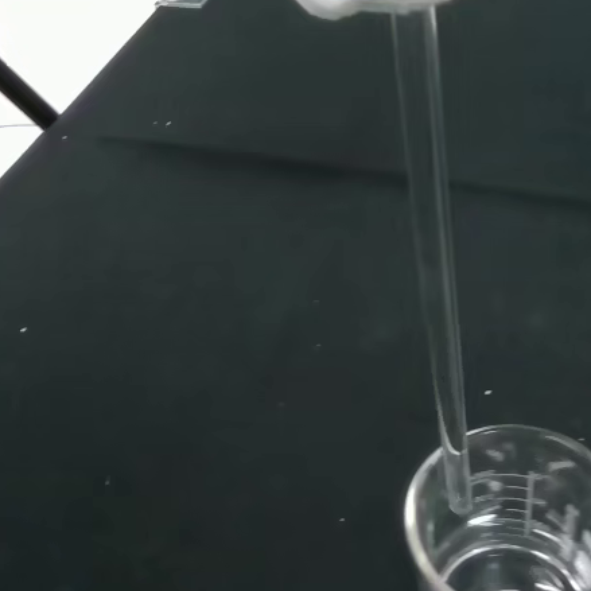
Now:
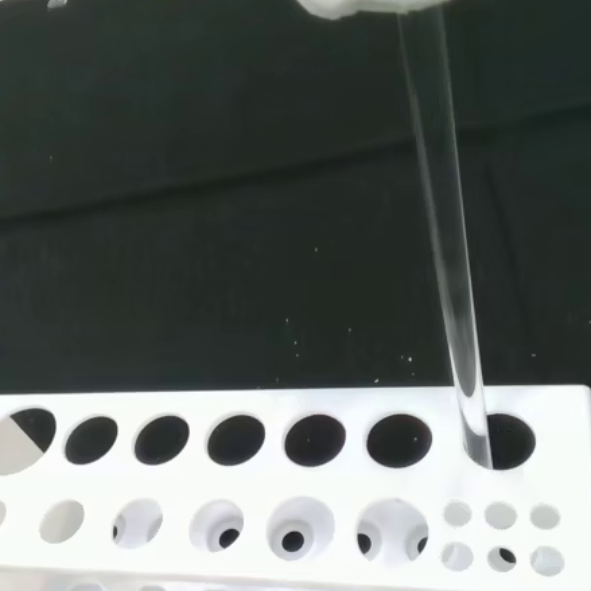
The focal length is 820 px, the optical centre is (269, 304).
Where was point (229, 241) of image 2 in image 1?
out of view
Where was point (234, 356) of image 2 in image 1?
out of view
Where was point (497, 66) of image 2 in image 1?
out of view
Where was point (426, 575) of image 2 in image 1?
out of view
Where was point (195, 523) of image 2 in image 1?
out of view
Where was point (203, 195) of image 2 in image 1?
out of view
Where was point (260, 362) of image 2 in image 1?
out of view
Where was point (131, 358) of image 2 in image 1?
out of view
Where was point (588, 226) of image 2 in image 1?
out of view
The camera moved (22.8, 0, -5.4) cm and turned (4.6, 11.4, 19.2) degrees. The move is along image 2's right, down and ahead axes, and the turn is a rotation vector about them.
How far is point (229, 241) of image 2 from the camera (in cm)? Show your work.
Match in image 1: out of view, so can't triangulate
Depth ~ 49.3 cm
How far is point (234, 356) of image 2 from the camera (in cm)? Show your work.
Match in image 1: out of view, so can't triangulate
Depth ~ 43.5 cm
